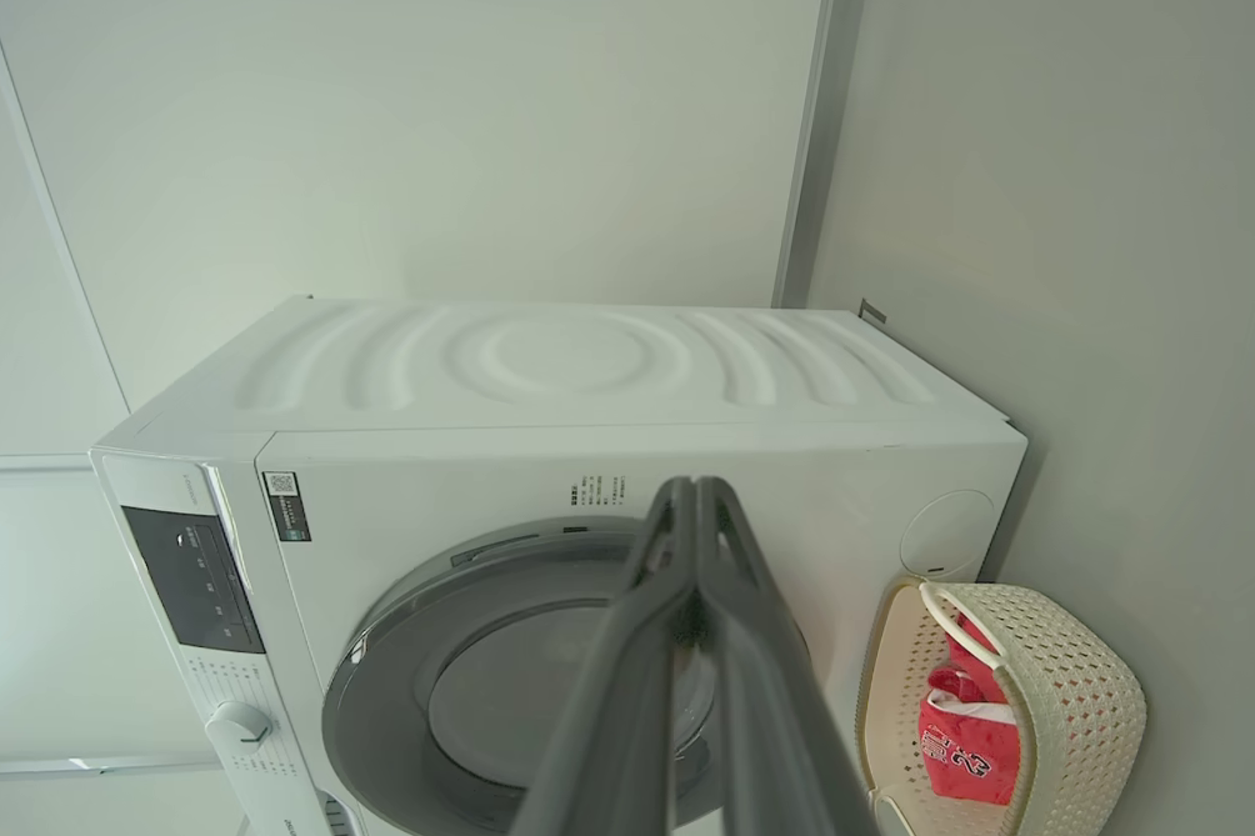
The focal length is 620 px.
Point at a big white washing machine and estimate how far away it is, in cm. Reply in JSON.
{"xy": [381, 482], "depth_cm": 45.1}
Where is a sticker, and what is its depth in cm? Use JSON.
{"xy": [281, 486], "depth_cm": 43.8}
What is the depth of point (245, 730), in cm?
52.9
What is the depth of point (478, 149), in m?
0.810
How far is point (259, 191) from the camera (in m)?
0.793
